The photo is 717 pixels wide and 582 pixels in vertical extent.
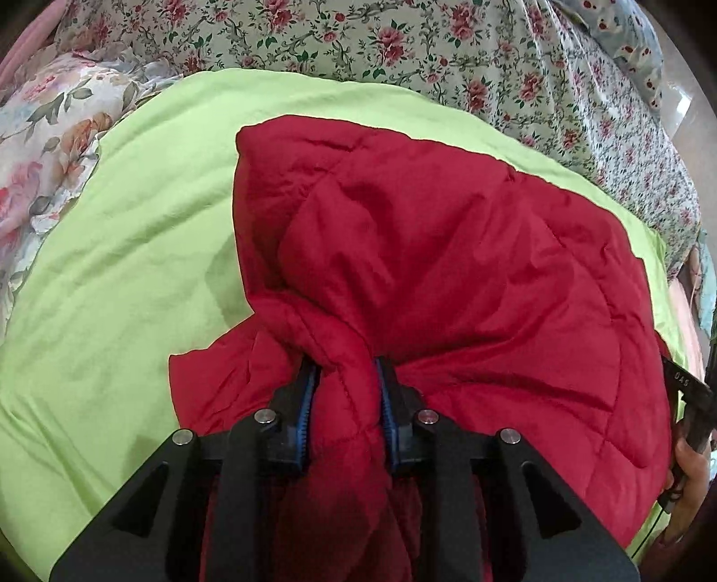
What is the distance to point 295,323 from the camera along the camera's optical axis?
0.353 ft

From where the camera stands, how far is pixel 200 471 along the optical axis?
5.5 centimetres

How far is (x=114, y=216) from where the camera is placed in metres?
0.165

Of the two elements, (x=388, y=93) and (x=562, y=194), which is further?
(x=388, y=93)

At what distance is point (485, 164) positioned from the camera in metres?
0.119

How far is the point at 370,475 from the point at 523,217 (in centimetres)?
13.3

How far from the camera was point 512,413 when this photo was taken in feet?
0.267

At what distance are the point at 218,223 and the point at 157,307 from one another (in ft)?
0.258

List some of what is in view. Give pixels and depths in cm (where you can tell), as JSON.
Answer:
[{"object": "floral bedspread", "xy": [403, 49]}, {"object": "lime green sheet", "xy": [112, 269], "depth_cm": 15.3}, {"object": "red quilted jacket", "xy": [448, 251], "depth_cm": 10.1}, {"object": "rose-print pillow", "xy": [41, 134]}]

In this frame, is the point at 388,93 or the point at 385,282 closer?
the point at 385,282

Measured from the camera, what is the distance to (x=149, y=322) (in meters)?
0.144

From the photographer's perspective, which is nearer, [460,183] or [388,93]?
[460,183]

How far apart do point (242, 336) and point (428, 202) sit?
4.48 inches

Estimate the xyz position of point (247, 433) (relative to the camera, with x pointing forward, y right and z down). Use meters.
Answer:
(0.065, -0.027, 0.038)

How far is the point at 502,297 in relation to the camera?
100 mm

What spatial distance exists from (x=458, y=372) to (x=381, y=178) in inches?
3.19

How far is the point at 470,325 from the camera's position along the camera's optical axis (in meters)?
0.096

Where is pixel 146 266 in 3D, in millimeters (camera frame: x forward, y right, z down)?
(161, -144, -19)
